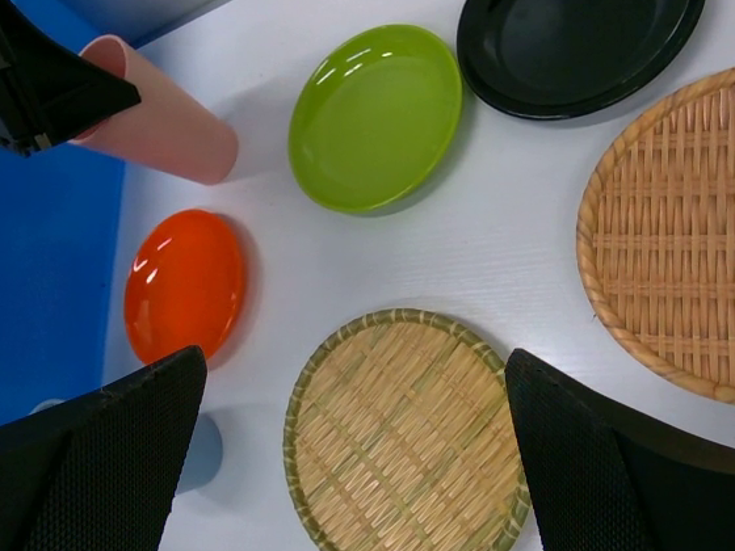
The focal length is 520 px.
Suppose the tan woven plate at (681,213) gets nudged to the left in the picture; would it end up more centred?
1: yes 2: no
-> 1
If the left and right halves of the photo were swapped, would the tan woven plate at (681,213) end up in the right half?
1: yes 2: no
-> 2
